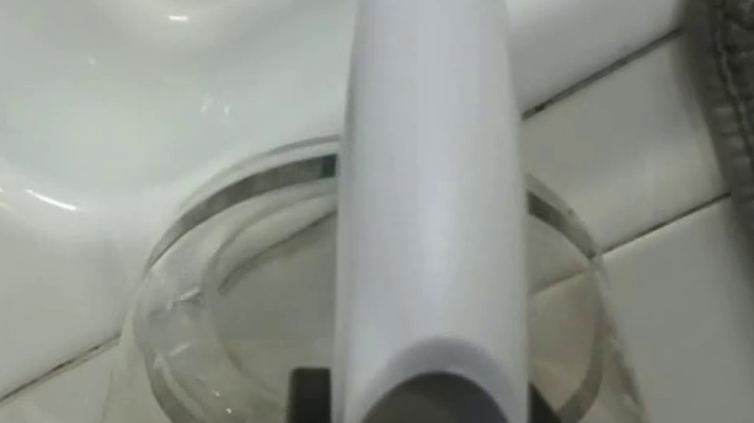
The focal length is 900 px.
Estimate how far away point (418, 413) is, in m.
0.142
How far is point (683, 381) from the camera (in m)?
0.317
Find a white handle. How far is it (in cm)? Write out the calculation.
Pixel: (432, 201)
Edges: (336, 290), (528, 290)
Apparent size = 528 − 336 = 192 px
Real size ≈ 3.1 cm
Distance = focal length × real size ÷ apparent size = 900 × 3.1 ÷ 192 = 14.5 cm
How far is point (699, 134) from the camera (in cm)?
27.3
